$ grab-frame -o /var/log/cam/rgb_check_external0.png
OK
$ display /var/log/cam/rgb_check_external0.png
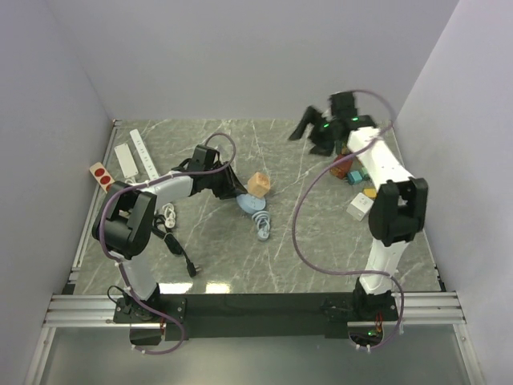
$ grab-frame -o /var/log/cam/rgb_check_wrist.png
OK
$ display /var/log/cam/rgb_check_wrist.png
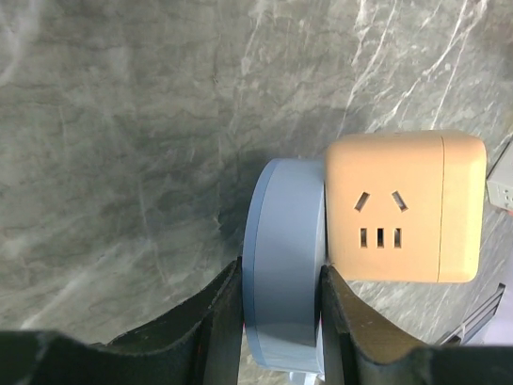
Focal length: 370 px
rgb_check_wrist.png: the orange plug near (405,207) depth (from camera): 5.3 in
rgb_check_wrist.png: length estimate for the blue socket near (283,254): 3.4 in
